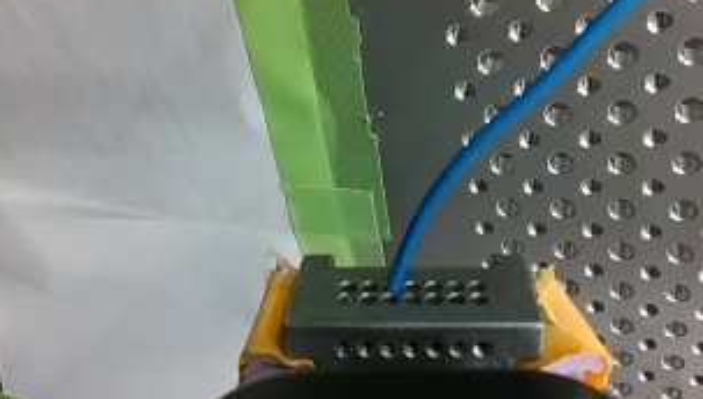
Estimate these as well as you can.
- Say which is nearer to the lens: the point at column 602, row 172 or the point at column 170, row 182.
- The point at column 602, row 172.
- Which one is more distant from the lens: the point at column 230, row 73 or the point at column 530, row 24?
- The point at column 230, row 73.
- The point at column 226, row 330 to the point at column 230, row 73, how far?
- 158 millimeters.
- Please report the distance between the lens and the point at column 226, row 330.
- 369 millimeters.
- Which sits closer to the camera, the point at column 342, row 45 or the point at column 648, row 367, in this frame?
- The point at column 342, row 45.
